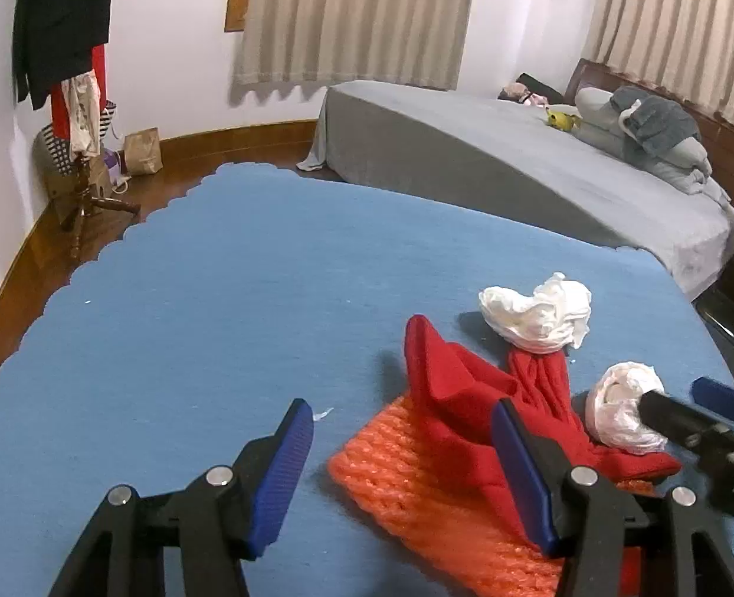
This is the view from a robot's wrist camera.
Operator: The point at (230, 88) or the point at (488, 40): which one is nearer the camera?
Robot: The point at (230, 88)
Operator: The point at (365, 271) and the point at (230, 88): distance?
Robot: 215 centimeters
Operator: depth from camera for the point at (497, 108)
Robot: 162 centimeters
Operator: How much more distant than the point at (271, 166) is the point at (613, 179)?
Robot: 43 centimeters
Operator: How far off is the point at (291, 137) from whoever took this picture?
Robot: 215 centimeters
